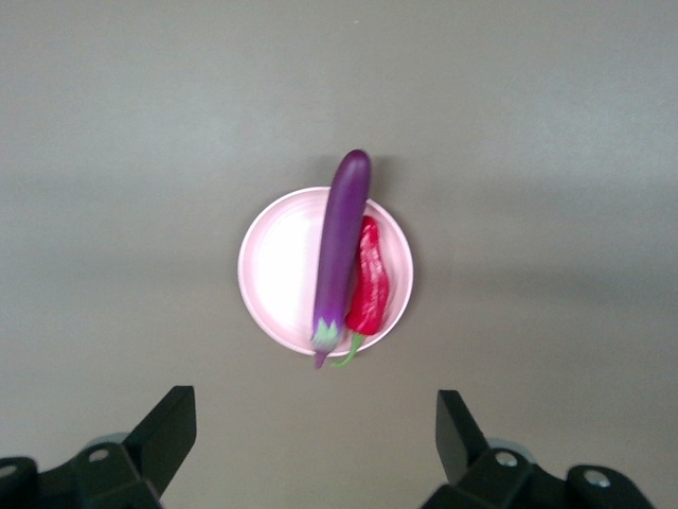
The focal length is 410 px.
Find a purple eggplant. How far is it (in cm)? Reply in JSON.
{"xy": [350, 190], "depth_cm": 39.2}
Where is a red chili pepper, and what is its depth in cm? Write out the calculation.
Location: (373, 288)
Edge pixels: (353, 291), (388, 298)
Span in pixels = √((388 - 353)² + (298 - 291)²) = 36 px
Actual span ≈ 3.8 cm
Depth = focal length × actual span / span in pixels = 410 × 3.8 / 36 = 43.3 cm
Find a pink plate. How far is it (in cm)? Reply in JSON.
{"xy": [281, 244], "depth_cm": 47.9}
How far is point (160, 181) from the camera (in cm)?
48.3
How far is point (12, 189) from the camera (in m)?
0.500
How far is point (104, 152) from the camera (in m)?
0.480
